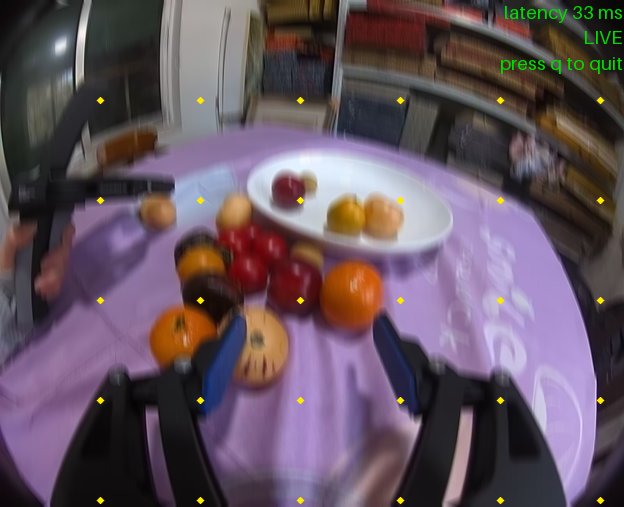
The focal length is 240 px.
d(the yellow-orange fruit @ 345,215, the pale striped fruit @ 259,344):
14 centimeters
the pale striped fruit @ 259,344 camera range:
12 centimeters
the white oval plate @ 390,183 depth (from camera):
35 centimeters
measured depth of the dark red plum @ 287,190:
26 centimeters
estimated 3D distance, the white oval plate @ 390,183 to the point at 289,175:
18 centimeters
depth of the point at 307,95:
132 centimeters
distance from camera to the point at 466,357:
15 centimeters
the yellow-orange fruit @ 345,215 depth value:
22 centimeters
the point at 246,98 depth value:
141 centimeters
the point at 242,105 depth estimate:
142 centimeters
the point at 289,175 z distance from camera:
26 centimeters
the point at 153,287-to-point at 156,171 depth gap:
22 centimeters
